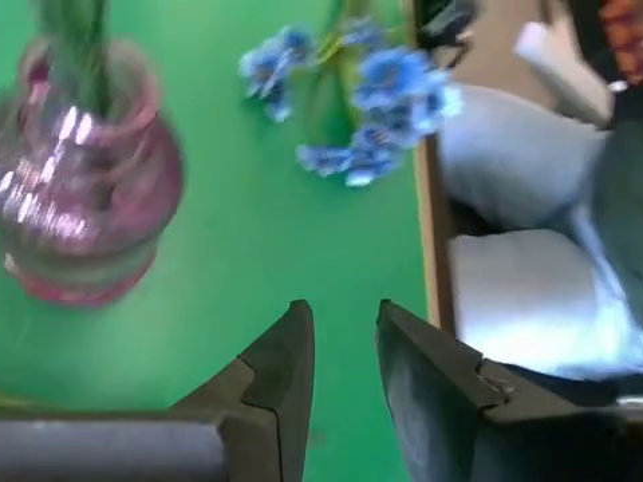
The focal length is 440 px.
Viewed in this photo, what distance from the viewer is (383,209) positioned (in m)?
0.301

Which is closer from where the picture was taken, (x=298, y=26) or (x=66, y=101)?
(x=66, y=101)

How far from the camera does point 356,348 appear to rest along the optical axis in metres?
0.260

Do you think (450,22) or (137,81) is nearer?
(137,81)

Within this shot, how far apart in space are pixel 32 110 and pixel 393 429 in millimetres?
239

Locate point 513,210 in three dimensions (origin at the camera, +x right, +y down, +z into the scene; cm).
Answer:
(29.1, -4.6, 66.4)

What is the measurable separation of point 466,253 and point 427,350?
540mm

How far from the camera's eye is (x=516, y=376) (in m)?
0.068

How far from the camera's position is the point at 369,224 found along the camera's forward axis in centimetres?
29.1

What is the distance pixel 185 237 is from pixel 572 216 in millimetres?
605

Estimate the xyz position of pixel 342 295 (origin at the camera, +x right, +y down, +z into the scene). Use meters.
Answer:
(0.012, 0.033, 0.265)

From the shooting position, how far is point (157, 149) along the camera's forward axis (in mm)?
127

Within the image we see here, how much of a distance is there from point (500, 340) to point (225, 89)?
469 mm

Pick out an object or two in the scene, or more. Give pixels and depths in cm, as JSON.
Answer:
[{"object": "pink vase", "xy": [75, 174], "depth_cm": 11.0}]

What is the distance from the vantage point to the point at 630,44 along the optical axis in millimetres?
1620

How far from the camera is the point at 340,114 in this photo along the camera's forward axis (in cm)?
30.5

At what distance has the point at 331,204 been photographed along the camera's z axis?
0.921 feet

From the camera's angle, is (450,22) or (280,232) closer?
(280,232)
